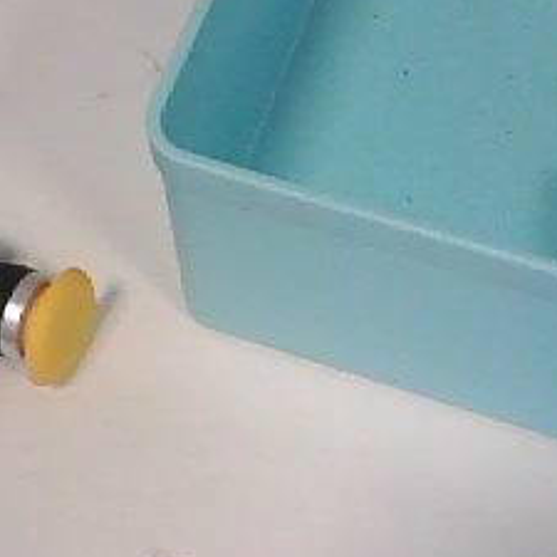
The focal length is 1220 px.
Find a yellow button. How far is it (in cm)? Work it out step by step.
Position in the image: (63, 318)
Opposite edges: (36, 382), (81, 270)
Apparent size = √((81 - 36)² + (382 - 270)²) = 121 px
Actual size ≈ 3.7 cm
Distance = focal length · actual size / apparent size = 1220 · 3.7 / 121 = 37.3 cm
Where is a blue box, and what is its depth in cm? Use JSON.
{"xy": [441, 21], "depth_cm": 45.4}
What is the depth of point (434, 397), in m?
0.39
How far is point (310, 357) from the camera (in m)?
0.40
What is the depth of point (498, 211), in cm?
42.0
